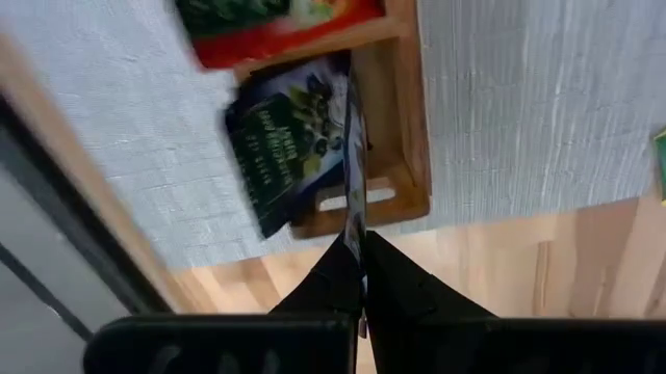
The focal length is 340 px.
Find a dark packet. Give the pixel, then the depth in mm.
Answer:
[286, 145], 145 mm

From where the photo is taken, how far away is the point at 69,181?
221 mm

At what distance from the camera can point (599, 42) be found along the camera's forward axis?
0.180 meters

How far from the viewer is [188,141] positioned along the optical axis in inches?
8.21

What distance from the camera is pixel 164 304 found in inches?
11.21

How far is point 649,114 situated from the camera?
20.1 centimetres

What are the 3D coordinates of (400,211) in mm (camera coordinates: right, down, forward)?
(31, 10, 161)

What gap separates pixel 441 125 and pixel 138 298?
0.262 m

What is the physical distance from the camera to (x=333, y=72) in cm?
14.6

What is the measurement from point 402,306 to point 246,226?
0.194 m

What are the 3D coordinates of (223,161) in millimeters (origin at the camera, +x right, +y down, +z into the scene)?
(-72, -18, 216)

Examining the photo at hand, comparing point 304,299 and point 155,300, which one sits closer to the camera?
point 304,299

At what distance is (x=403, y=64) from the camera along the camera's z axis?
14.4 centimetres

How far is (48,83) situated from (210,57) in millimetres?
139

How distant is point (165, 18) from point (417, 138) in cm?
14.3

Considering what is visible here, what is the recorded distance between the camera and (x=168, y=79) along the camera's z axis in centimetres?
18.9

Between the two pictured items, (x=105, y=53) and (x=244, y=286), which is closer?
(x=105, y=53)

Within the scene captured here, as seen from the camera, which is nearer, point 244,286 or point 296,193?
point 296,193
